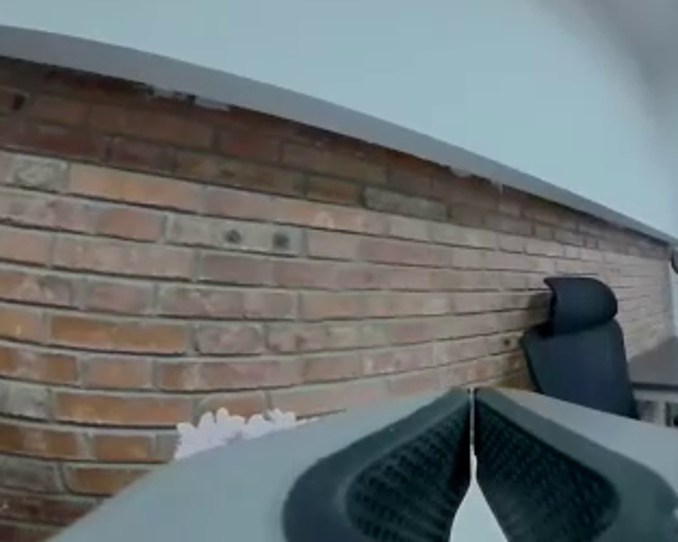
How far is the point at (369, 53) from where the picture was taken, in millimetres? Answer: Roughly 572 millimetres from the viewpoint.
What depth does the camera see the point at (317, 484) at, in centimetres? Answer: Close to 6.8 centimetres.
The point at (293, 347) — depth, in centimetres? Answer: Roughly 64.0 centimetres from the viewpoint.
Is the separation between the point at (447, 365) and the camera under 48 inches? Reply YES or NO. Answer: YES
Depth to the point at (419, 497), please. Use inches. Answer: 3.3 inches, roughly.
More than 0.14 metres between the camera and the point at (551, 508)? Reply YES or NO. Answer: NO
